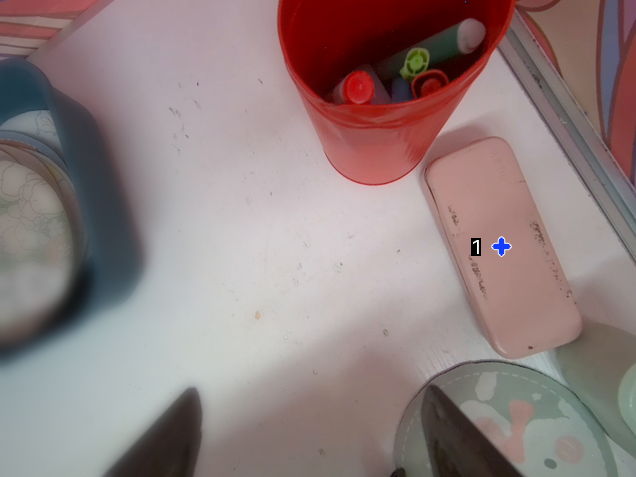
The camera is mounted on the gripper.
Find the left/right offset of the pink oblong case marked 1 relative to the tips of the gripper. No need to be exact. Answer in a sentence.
The arm's lateral step to align the jaws with the pink oblong case marked 1 is 151mm to the right.
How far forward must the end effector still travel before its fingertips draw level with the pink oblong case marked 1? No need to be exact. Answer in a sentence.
Moving straight along its axis, the tool tip reaches the level of the pink oblong case marked 1 after 151mm.
